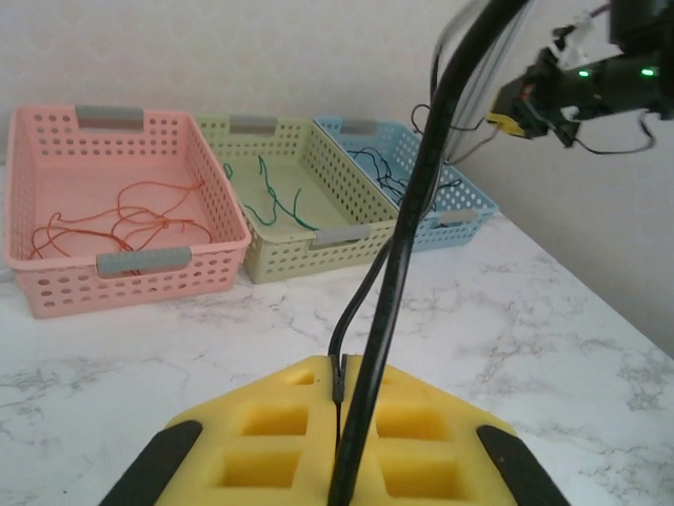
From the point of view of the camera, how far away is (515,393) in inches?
19.02

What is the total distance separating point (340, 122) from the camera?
746 mm

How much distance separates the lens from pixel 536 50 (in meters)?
0.80

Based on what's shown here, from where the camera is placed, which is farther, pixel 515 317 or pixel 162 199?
pixel 515 317

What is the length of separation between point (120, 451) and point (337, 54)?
25.16 inches

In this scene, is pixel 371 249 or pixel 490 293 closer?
pixel 371 249

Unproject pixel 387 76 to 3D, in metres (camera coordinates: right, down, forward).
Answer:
(0.098, -0.333, 0.776)

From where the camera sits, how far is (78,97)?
54.5 centimetres

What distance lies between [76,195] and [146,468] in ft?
1.84

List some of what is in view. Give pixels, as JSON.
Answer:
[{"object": "thin black cable", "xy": [339, 371]}]

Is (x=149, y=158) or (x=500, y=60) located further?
(x=500, y=60)

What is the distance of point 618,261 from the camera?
72.9 cm

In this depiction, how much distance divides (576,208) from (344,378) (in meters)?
0.84

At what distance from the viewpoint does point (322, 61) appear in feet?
2.25

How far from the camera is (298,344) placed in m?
0.45

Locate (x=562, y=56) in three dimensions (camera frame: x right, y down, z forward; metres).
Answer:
(0.256, -0.220, 0.457)

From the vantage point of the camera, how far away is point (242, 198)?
61.3 cm

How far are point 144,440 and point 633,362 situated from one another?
0.64m
